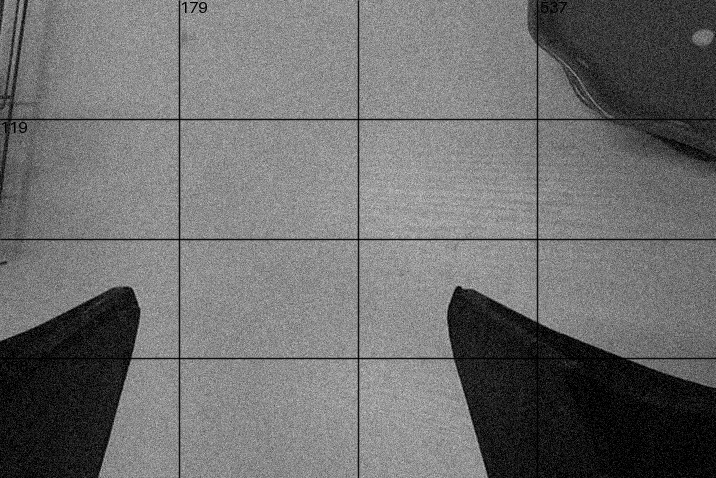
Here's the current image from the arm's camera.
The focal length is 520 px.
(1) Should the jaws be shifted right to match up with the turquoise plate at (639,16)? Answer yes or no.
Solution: Yes.
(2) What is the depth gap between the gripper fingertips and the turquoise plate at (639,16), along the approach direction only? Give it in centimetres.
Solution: 13.6 centimetres.
